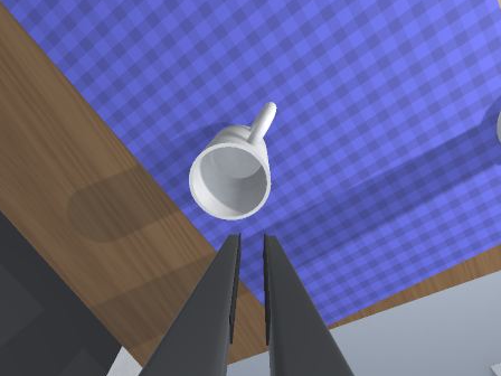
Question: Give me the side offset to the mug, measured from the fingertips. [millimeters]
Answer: 24 millimetres left

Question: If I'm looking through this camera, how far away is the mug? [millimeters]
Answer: 301 millimetres

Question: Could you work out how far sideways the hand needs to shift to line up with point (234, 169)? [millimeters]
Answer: 24 millimetres left

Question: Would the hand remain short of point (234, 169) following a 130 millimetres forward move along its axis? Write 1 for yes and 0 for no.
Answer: 1

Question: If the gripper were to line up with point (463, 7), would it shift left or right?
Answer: right

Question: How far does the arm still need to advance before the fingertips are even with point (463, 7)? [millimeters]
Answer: 197 millimetres

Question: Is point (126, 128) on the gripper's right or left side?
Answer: left

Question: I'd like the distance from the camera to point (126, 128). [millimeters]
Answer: 292 millimetres

